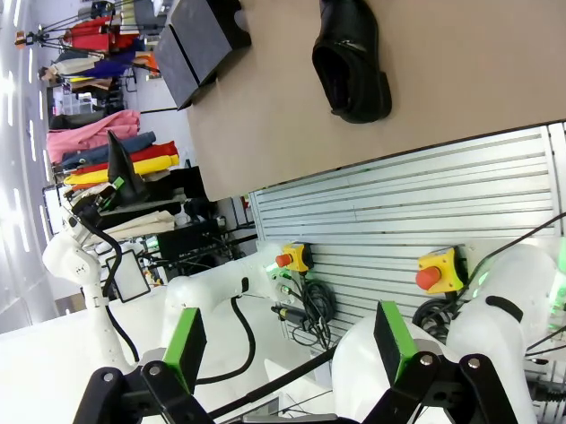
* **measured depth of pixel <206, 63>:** 80.9 cm.
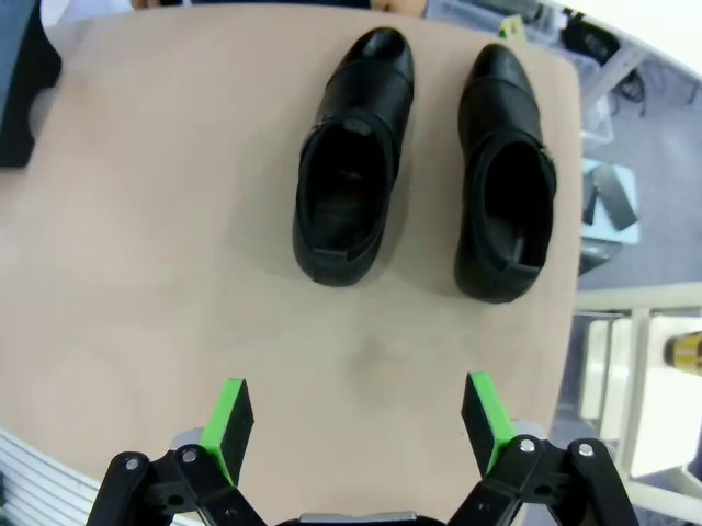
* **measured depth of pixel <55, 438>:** 35.2 cm.
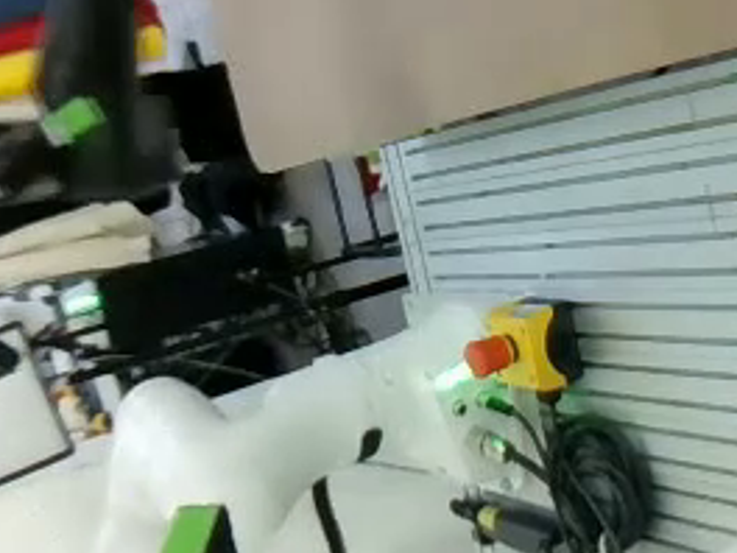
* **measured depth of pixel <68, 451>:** 122.2 cm.
